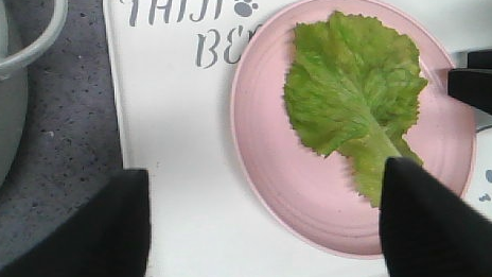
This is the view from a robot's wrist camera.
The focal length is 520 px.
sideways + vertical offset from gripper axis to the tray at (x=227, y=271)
2.0 centimeters left, then 18.5 centimeters down
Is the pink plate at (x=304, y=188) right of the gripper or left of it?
Right
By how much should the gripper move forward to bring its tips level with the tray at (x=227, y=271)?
17.5 centimeters
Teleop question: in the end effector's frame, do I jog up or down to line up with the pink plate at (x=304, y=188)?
Down
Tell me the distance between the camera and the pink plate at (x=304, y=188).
38.4 centimeters
